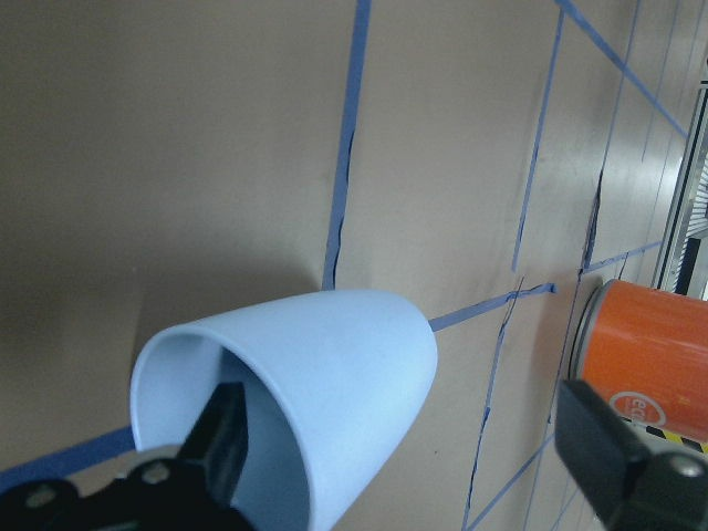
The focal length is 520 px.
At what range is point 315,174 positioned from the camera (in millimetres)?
221

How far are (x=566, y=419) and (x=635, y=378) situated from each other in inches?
23.13

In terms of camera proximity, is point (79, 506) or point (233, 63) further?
point (233, 63)

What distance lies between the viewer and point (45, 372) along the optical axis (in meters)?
0.15

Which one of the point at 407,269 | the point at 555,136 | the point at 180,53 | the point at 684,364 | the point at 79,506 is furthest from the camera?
the point at 684,364

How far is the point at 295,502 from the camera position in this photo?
177 millimetres

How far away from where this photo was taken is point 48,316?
14.7cm

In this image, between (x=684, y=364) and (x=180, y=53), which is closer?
(x=180, y=53)

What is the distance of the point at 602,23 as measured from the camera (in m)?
0.48

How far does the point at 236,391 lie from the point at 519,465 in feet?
1.83

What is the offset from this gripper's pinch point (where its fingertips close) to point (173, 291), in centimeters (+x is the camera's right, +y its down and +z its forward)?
(-7.7, -2.9, 1.9)

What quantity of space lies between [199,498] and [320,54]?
0.563ft

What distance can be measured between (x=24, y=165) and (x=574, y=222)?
52.9 cm

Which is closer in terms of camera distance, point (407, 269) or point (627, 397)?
point (407, 269)

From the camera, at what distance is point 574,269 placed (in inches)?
23.77

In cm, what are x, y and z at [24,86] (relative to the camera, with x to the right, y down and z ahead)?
(-8.6, -4.5, 13.0)

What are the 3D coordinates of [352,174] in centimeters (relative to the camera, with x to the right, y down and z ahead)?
(-0.5, -4.2, 24.1)

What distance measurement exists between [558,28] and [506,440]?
0.39 meters

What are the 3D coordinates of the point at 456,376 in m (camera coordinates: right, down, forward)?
(0.071, 0.086, 0.395)

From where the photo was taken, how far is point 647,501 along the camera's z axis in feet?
0.28

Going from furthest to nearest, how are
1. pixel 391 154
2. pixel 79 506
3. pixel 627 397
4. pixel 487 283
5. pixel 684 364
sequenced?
1. pixel 627 397
2. pixel 684 364
3. pixel 487 283
4. pixel 391 154
5. pixel 79 506

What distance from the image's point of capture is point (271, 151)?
7.83 inches

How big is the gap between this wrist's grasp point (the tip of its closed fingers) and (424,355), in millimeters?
48

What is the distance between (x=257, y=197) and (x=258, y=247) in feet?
0.07

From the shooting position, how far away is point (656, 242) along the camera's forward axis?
1.11 m

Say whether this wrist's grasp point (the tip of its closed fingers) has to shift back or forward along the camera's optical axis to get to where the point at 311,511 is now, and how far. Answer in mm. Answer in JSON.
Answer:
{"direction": "back", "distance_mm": 23}

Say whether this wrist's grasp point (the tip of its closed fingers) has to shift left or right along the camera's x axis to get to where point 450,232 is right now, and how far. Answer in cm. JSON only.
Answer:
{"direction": "right", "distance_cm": 4.5}
